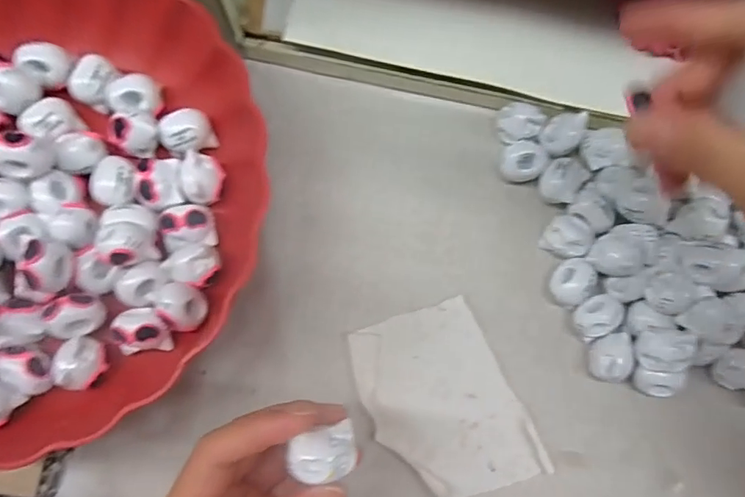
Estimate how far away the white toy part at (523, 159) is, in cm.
27.0
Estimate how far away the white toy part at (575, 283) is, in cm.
26.2
